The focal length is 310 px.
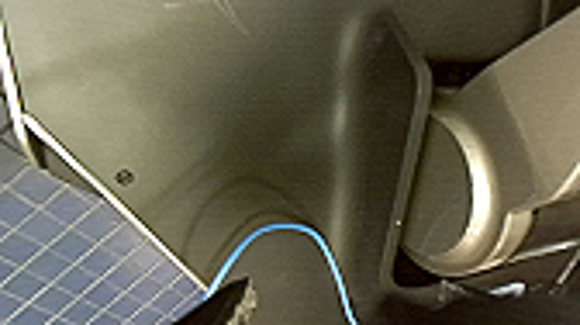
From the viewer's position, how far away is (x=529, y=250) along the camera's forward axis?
0.184 metres

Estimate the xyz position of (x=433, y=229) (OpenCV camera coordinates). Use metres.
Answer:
(0.100, 0.040, 0.208)

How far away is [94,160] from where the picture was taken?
7.47 inches

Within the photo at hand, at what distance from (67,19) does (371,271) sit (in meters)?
0.259

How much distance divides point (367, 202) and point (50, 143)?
211 mm

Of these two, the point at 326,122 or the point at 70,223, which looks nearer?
the point at 326,122

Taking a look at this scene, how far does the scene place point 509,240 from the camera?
0.564 ft

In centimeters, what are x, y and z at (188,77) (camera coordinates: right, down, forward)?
(-6.0, -5.7, 19.0)

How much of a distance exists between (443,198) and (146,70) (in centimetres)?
19.9

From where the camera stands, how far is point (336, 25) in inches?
8.10

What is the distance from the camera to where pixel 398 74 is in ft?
0.649

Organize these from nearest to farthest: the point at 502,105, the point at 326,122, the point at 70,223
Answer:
the point at 502,105 → the point at 326,122 → the point at 70,223

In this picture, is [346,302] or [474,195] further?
[346,302]

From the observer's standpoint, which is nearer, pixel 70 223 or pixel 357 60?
pixel 357 60

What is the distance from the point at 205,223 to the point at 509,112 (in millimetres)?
195

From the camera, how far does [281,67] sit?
20.5 cm

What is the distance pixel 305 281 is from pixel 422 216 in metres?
0.108

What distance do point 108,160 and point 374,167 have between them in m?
0.178

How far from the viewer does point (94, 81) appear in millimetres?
176

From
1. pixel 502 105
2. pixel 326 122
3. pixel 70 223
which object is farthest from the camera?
pixel 70 223

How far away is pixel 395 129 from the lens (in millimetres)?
207

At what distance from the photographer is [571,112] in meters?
0.137

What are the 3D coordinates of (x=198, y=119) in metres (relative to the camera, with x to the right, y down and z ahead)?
(-0.056, -0.033, 0.199)
